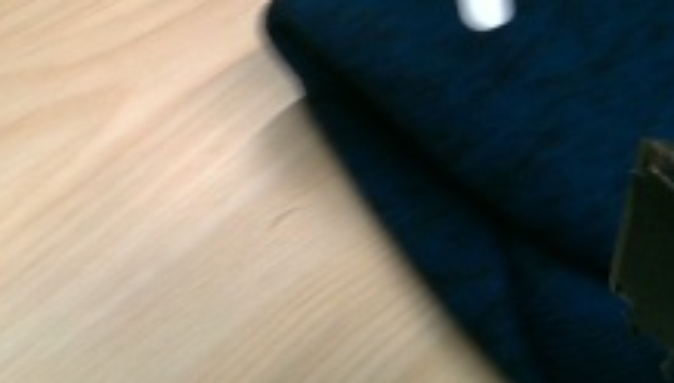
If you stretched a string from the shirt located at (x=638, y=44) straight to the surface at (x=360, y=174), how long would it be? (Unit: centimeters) approx 7.1 cm
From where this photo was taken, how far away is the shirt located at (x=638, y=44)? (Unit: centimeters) 16.7 cm, roughly.
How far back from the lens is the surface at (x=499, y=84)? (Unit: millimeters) It's roughly 159 mm from the lens.
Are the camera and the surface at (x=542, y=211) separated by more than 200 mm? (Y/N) N
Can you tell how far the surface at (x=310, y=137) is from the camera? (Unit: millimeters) That's 186 mm.
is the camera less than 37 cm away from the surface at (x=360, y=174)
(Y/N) Y
